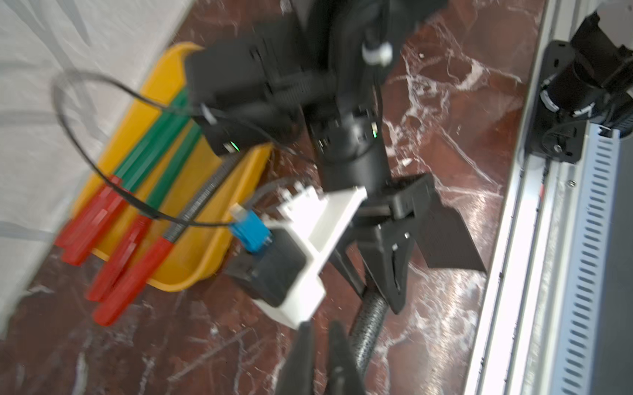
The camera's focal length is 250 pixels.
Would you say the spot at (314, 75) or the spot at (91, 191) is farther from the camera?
the spot at (91, 191)

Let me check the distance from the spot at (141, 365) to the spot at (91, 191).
around 26.3 centimeters

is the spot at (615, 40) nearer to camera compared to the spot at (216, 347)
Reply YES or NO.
YES

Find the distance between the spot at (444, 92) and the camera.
around 42.5 centimeters

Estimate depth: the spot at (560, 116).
around 36.7 centimeters

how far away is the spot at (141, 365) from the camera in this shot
around 38.9 centimeters

